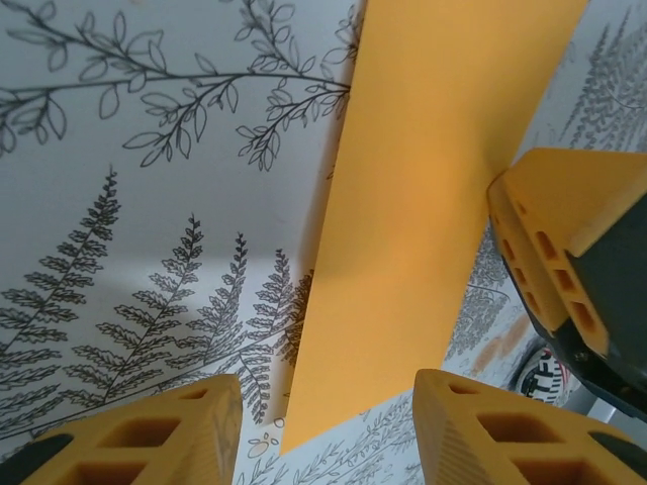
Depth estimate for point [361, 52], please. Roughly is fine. Its depth is about 9 centimeters.
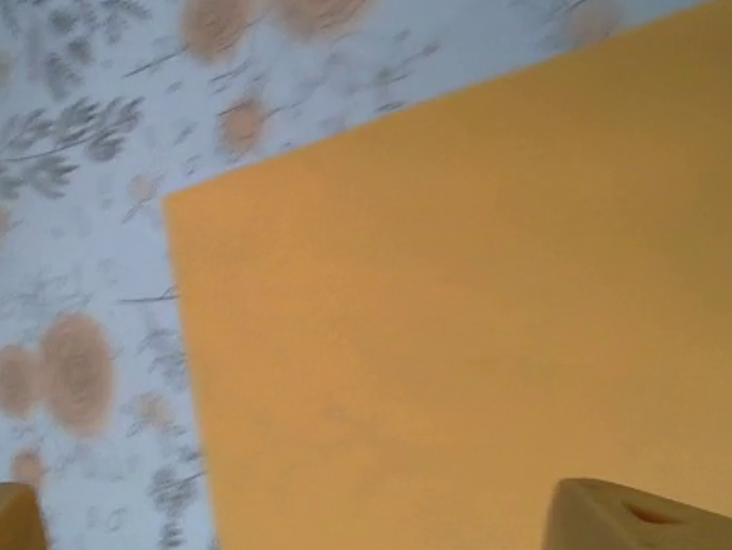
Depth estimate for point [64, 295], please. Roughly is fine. Its depth is about 27 centimeters.
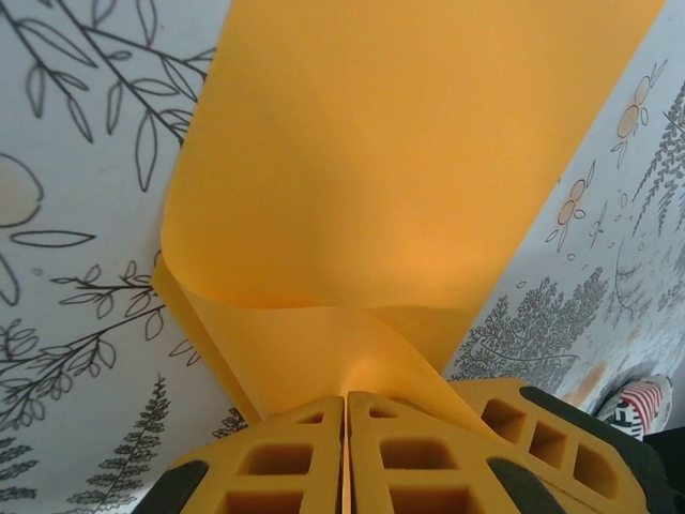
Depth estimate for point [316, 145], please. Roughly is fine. Its depth is about 7 centimeters.
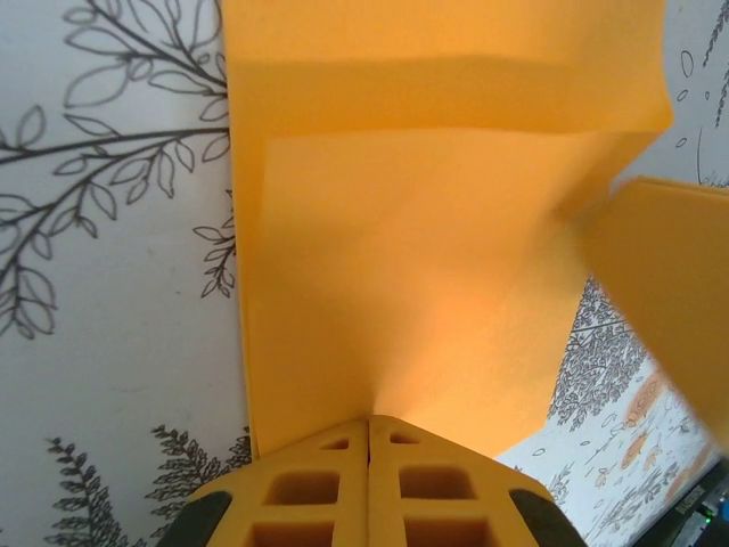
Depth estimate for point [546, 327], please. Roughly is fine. Its depth is about 12 centimeters.
